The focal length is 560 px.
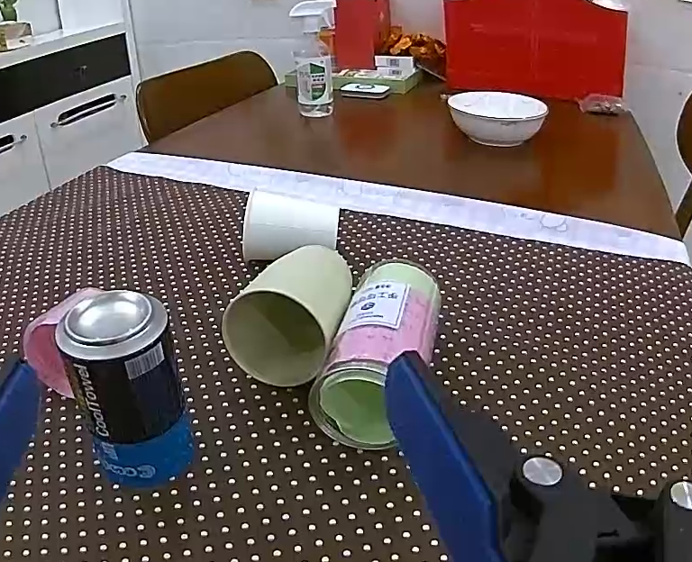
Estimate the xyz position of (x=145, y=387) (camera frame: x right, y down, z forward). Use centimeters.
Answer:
(-10.6, 6.0, 28.5)

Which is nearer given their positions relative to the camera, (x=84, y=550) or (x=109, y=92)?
(x=84, y=550)

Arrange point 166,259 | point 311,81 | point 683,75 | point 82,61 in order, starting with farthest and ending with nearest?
point 82,61
point 683,75
point 311,81
point 166,259

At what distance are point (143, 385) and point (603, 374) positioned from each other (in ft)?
1.09

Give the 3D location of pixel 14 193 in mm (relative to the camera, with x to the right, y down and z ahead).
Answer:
(-917, -235, 1350)

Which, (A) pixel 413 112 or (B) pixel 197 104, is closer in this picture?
(A) pixel 413 112

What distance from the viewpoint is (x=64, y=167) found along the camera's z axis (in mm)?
1497

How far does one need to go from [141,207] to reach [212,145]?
0.793ft

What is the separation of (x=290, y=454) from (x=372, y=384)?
76 mm

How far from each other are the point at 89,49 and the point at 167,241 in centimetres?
124.1

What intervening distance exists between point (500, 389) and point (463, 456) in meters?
0.33

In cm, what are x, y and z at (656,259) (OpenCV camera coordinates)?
(34.0, -1.2, 53.7)

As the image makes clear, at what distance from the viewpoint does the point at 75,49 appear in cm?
142.5

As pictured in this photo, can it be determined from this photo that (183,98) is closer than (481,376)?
No

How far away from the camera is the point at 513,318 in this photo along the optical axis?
1.547 ft

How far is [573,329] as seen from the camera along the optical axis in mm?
453

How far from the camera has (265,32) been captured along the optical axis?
1467 mm

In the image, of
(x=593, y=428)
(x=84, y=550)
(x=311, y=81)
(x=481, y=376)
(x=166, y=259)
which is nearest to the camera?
(x=84, y=550)

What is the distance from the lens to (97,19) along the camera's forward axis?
1.60m

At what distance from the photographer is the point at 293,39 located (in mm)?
1447

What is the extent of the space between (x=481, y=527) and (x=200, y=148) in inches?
33.89

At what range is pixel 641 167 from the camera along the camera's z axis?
2.514ft

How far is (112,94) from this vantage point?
1.61 meters
